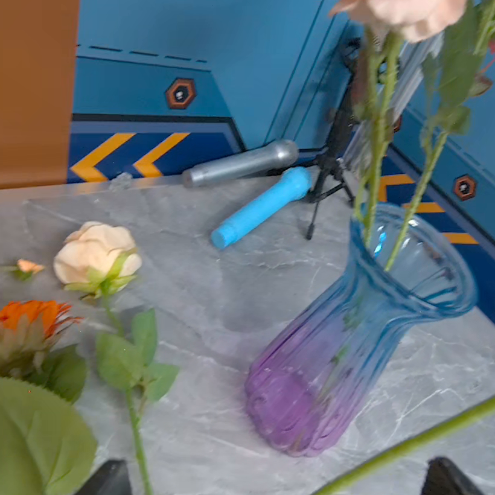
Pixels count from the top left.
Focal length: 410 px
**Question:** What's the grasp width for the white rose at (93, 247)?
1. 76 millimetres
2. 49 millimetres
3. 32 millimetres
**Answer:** 2

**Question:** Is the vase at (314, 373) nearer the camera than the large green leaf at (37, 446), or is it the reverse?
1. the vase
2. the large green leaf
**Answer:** 2

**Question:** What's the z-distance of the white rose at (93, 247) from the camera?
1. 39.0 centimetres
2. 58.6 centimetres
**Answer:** 1

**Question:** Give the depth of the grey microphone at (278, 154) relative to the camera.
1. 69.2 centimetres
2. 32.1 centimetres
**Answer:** 1

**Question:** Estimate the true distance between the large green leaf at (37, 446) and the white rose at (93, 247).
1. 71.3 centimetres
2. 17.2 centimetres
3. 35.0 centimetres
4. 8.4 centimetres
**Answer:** 2

